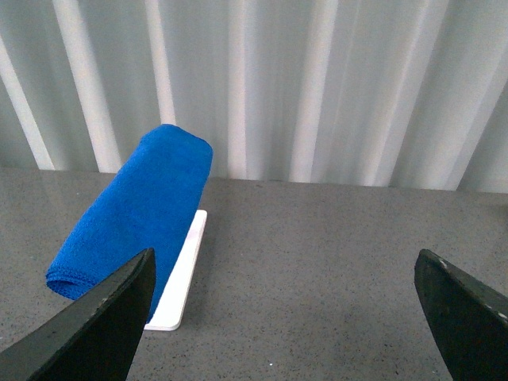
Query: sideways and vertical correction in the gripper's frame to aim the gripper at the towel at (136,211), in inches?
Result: Left 5.4 in, then down 4.6 in.
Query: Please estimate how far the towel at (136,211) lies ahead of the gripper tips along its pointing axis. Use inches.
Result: About 8.3 in.
